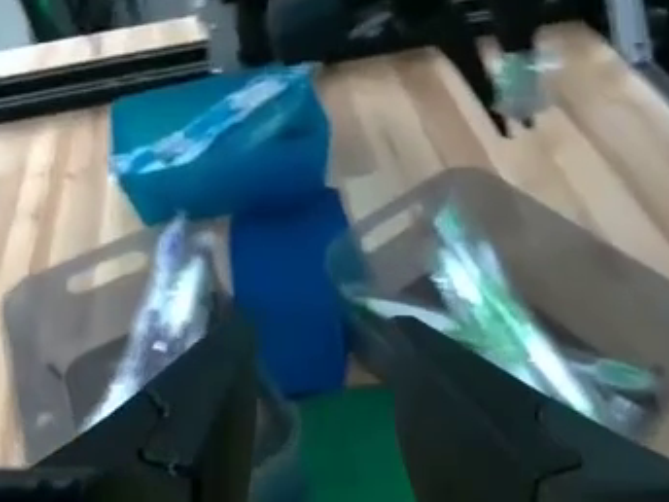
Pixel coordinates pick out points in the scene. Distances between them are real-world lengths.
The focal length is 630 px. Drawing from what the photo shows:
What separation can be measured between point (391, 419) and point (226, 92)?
33.4cm

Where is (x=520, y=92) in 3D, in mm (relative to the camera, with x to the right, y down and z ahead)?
(90, -78, 317)

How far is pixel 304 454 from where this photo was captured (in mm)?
391

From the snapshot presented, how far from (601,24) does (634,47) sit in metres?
0.069

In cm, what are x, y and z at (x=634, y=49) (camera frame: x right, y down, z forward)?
(30.8, -20.8, 67.6)

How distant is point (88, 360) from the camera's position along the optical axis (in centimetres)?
44.5

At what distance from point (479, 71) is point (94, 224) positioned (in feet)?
1.254

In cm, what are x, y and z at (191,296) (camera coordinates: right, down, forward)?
(-9.0, 2.8, 38.7)

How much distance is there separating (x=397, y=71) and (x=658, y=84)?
0.256 metres

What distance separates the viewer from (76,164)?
0.617 meters

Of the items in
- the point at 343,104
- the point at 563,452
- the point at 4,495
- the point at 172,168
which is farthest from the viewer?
the point at 343,104

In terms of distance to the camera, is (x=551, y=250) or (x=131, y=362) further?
(x=551, y=250)

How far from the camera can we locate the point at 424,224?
455mm

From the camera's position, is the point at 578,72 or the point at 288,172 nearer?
the point at 288,172

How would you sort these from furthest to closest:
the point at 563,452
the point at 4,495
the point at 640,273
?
1. the point at 640,273
2. the point at 563,452
3. the point at 4,495

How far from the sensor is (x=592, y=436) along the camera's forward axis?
68mm

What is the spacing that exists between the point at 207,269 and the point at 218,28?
457 millimetres

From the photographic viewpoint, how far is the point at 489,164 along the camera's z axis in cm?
57.4

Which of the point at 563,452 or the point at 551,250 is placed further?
the point at 551,250

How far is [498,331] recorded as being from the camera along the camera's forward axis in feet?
1.276

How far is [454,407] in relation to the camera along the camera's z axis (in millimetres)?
80

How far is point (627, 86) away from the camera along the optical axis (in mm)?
644

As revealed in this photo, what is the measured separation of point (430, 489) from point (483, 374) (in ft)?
0.062
